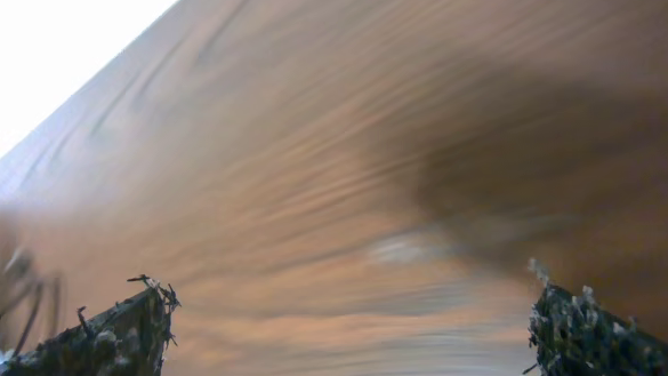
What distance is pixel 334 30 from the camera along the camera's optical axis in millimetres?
241

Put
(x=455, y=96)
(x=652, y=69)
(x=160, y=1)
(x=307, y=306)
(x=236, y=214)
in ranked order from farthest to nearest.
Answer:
(x=160, y=1) > (x=236, y=214) > (x=307, y=306) > (x=455, y=96) > (x=652, y=69)

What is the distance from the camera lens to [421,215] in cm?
17.4

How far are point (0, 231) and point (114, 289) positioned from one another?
0.38 m

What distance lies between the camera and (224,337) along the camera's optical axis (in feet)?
0.76

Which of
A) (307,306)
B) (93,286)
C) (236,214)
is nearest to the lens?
(307,306)

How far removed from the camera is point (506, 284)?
146mm

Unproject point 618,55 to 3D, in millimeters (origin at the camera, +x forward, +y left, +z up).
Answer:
(142, -112, 52)

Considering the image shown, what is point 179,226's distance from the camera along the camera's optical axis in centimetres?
28.7

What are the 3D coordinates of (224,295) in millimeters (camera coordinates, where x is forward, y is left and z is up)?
(240, 70, -69)

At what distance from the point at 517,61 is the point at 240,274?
195 mm

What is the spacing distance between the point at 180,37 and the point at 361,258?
0.30 metres

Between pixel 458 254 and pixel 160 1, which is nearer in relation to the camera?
pixel 458 254

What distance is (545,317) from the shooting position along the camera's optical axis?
0.09 metres

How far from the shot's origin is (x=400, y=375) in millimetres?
162

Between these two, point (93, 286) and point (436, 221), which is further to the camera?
point (93, 286)

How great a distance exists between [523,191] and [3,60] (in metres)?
0.59

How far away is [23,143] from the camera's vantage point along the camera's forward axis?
59.1 centimetres

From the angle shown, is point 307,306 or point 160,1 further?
point 160,1

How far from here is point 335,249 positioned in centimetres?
19.8

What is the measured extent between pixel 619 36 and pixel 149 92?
1.250 ft

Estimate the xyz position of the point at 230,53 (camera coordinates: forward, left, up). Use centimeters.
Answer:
(30.6, 8.5, 11.1)
